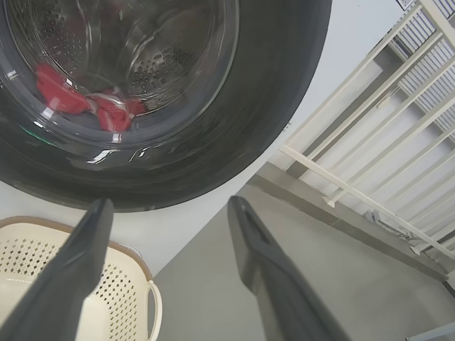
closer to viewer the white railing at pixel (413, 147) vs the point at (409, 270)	the white railing at pixel (413, 147)
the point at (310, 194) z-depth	1.76 m
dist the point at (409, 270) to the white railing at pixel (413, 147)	0.89 m
